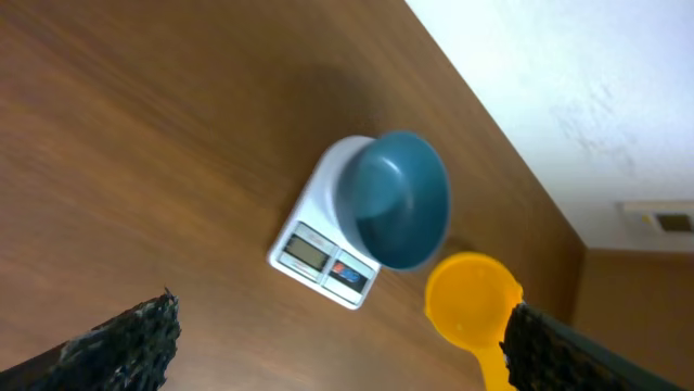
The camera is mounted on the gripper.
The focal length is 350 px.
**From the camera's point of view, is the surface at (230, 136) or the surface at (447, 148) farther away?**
surface at (447, 148)

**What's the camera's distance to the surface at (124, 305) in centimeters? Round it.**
34

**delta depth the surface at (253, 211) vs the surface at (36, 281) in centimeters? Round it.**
12

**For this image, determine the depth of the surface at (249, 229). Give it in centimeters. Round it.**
41

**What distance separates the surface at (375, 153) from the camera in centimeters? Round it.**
47

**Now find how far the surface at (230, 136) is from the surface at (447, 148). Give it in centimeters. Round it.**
40

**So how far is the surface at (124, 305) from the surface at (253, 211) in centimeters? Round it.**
16

